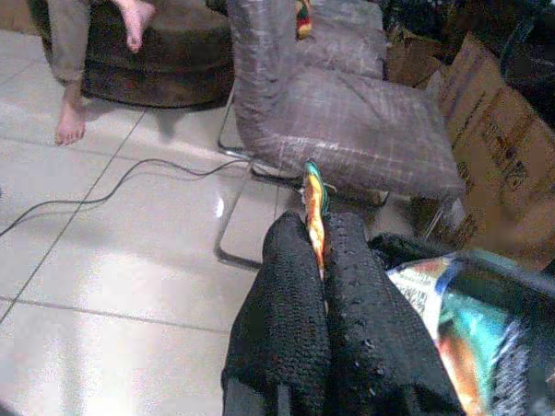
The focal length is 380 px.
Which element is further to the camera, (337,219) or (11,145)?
(11,145)

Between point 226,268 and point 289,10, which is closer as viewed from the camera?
point 289,10

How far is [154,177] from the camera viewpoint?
1161mm

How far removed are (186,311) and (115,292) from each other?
174 mm

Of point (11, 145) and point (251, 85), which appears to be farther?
point (11, 145)

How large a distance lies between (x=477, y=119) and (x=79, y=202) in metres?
1.091

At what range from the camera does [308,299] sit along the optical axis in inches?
2.42

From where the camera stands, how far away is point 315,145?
69.9 cm

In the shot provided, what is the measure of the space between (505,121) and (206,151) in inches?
34.74

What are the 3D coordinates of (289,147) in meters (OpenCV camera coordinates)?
(0.023, -0.113, 0.699)

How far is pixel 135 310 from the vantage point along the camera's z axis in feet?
2.804

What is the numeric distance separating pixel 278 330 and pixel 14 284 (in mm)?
1010

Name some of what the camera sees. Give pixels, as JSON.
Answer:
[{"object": "cable", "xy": [106, 198]}]

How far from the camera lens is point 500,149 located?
0.819 metres

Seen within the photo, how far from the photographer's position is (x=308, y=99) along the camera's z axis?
81.7 centimetres

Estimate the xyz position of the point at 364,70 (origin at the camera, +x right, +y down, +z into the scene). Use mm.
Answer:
(235, -371, 998)

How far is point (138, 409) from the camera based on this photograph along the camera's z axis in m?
0.718

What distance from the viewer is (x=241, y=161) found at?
1271 millimetres
